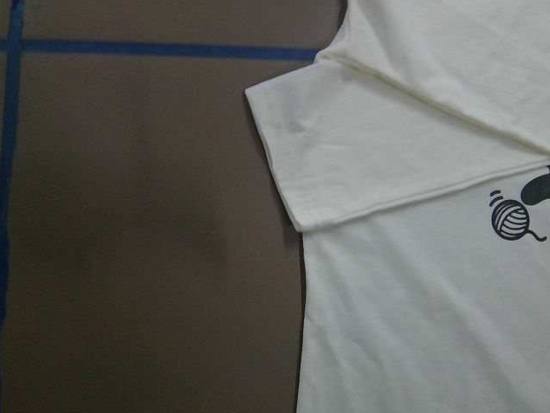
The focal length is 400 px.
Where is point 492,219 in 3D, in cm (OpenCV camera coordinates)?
(16.2, 1.0, 30.0)

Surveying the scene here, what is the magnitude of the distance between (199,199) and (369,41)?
6.84 inches

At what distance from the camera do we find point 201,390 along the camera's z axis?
0.894ft

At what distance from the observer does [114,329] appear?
272 millimetres

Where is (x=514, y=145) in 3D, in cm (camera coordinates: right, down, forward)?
(18.2, -4.6, 30.6)

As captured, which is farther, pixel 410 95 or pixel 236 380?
pixel 410 95

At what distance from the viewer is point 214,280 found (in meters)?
0.28

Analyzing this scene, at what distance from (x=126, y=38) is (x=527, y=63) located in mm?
306

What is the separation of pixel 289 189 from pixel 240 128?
57 mm

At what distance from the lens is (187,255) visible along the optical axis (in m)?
0.28

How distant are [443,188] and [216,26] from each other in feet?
0.68

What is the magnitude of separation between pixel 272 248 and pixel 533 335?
200mm

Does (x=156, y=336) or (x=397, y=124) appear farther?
(x=397, y=124)

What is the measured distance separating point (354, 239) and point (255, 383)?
0.12 metres

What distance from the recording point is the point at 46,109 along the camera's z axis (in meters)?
0.28

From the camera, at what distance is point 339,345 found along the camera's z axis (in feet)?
0.93

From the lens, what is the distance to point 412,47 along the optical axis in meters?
0.31

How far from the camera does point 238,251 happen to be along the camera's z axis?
0.28 meters

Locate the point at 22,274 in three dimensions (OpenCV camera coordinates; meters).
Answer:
(-0.170, 0.046, 0.270)

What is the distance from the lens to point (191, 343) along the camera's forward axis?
275mm

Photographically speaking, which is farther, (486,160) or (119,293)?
(486,160)
